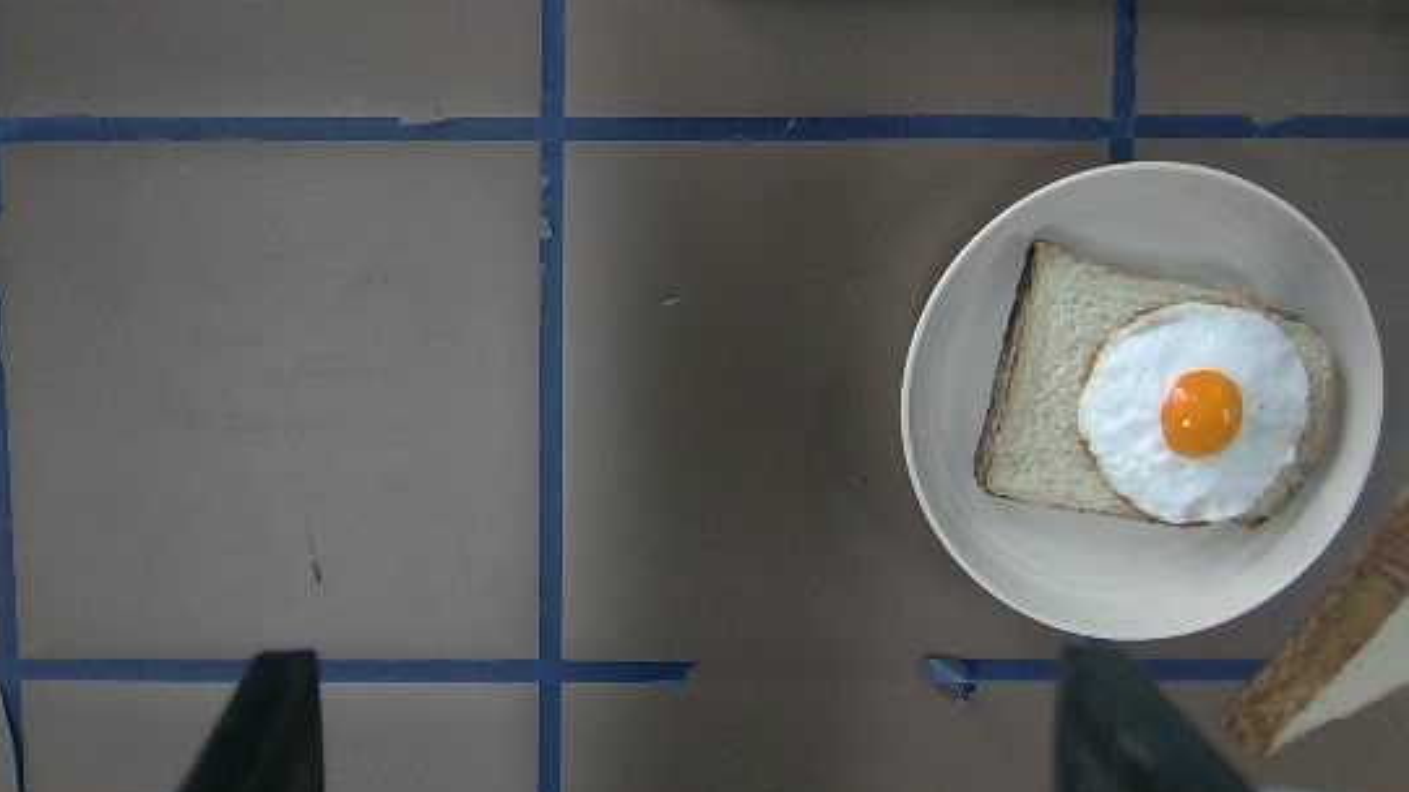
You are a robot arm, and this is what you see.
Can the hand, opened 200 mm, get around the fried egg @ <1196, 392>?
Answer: yes
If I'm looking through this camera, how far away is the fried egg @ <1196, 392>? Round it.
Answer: approximately 0.49 m
